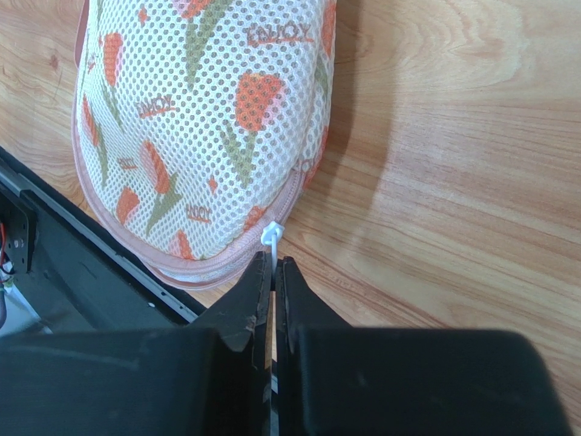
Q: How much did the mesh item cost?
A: The photo can't tell me what it cost.
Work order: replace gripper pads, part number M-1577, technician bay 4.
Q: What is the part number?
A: M-1577
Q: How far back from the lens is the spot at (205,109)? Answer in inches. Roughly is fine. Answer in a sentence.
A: Its depth is about 6 in.
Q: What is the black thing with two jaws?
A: It is a gripper.
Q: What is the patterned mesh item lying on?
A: It is lying on a wood-grain surface.
